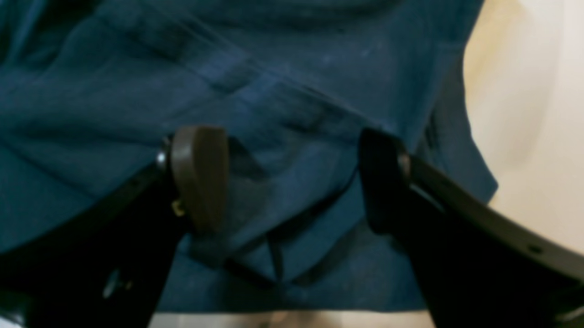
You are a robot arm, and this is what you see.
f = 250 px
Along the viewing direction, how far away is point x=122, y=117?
The camera is 107mm from point x=122, y=117.
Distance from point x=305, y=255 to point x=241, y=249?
roughly 26mm
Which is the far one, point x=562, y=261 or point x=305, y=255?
Point x=305, y=255 is deeper.
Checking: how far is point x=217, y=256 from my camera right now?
I'd estimate 96mm.
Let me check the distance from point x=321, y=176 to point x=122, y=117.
The distance is about 88mm.
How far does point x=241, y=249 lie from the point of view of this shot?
97mm.
